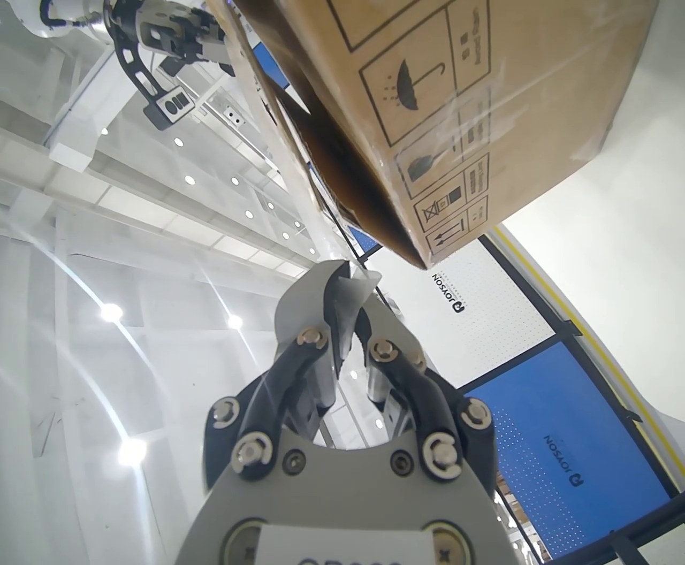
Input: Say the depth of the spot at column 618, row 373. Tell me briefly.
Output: Around 1.56 m.
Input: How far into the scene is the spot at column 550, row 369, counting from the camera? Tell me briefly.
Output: About 1.89 m from the camera.
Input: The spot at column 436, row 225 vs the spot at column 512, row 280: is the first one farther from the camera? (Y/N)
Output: N
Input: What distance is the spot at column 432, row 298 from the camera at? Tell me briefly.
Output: 2.27 m, roughly.
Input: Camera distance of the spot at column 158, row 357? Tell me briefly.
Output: Its depth is about 3.94 m.
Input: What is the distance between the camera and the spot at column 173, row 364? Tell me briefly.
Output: Roughly 4.07 m from the viewpoint.
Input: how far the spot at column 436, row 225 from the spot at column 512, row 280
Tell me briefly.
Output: That's roughly 2.28 m.
